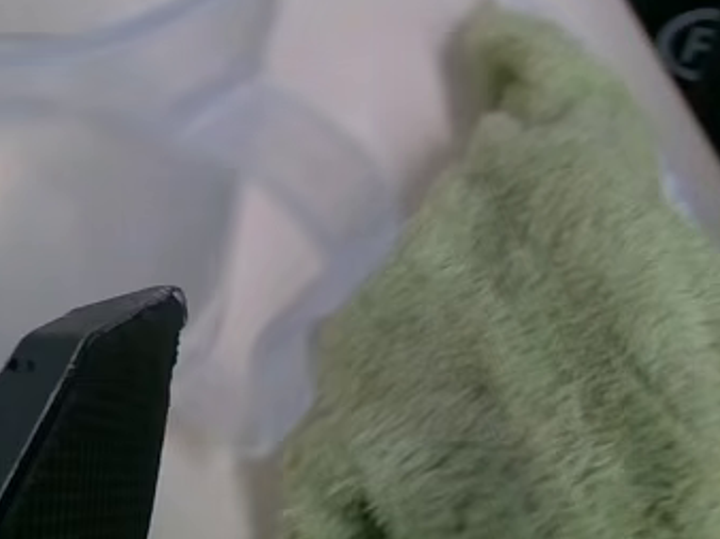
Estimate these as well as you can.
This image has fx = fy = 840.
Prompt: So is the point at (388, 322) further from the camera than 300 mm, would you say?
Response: no

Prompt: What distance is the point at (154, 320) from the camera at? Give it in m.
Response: 0.090 m, roughly.

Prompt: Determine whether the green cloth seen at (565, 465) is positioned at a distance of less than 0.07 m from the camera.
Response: no

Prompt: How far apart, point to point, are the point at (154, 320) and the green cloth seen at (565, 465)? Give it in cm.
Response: The distance is about 7.3 cm.

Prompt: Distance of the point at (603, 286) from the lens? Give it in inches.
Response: I'd estimate 5.9 in.

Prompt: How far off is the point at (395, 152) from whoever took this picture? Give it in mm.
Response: Looks like 226 mm.

